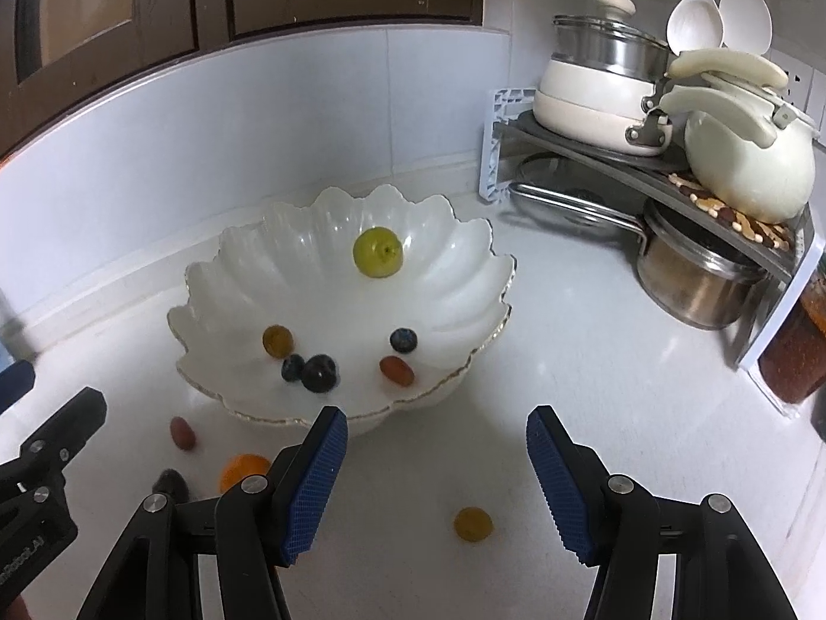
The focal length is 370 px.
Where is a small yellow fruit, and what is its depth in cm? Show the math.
Position in the image: (377, 250)
Opposite edges: (378, 227), (378, 278)
Apparent span = 278 - 227 = 51 px
Actual span: about 4.9 cm
Depth = focal length * actual span / apparent span = 370 * 4.9 / 51 = 35.5 cm
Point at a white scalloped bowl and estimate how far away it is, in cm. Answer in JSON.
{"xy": [288, 271], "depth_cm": 35.4}
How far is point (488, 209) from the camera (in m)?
0.489
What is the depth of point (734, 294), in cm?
28.4
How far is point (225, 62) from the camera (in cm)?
26.2
